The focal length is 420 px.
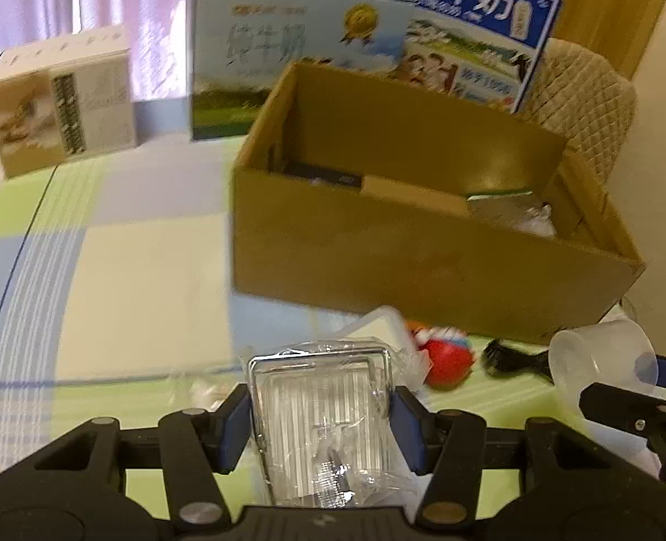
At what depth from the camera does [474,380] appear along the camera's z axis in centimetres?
33.3

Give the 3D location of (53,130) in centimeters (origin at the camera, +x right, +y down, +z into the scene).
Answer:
(-32.5, -16.9, 38.7)

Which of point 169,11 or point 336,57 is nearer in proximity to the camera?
point 336,57

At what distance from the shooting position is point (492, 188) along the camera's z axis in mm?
489

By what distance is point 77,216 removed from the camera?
37.7cm

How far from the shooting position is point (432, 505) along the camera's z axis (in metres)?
0.06

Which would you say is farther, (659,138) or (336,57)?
(659,138)

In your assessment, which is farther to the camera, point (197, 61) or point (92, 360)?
point (197, 61)

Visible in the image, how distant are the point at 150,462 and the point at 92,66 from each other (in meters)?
0.44

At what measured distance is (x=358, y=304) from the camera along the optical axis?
1.120 feet

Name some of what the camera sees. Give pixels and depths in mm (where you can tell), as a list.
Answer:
- clear plastic case (322, 430)
- red toy (447, 357): 298 mm
- open cardboard box (408, 268): 304 mm

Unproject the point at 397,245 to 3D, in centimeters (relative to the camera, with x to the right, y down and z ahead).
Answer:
(4.5, -1.8, 28.7)

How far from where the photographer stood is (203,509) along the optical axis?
5.8 cm

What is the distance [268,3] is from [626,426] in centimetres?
48.7

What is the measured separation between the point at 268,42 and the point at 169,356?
14.19 inches

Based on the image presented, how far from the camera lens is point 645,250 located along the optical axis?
785 mm

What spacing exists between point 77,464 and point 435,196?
1.577 feet

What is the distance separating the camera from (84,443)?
0.08 meters
